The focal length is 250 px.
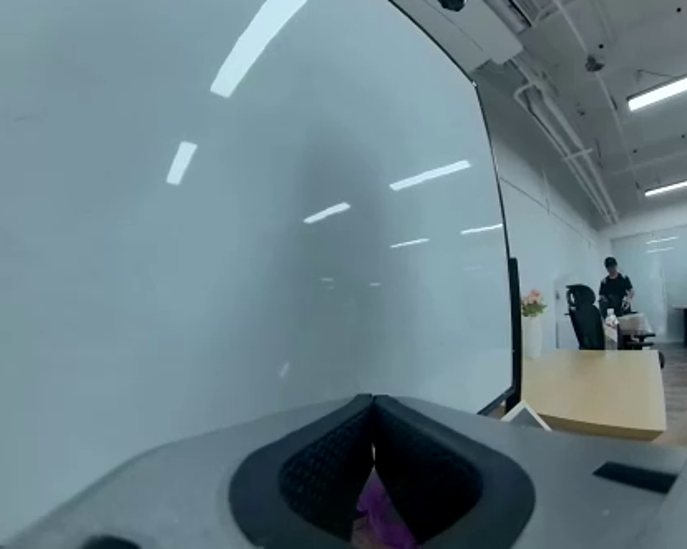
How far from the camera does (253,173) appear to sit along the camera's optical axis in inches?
7.79

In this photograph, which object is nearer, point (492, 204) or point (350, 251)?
point (350, 251)

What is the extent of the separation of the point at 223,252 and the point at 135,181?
82mm

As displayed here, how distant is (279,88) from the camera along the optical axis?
0.718 feet

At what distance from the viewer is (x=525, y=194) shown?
80.82 inches

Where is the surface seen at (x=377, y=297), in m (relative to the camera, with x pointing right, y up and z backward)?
(0.036, -0.025, -0.264)

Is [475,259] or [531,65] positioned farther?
[531,65]

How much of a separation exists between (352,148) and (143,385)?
0.952 ft

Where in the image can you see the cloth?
(385,524)

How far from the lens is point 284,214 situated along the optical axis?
0.212 m

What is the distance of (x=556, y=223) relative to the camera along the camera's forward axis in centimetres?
243.7

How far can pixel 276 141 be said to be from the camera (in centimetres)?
21.3

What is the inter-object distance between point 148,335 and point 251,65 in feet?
0.836

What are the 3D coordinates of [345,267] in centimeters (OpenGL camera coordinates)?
(0.2, 0.6, -24.5)

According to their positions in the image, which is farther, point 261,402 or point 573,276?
point 573,276

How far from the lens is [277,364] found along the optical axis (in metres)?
0.193

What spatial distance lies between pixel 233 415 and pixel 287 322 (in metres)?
0.083

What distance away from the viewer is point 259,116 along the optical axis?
0.204m
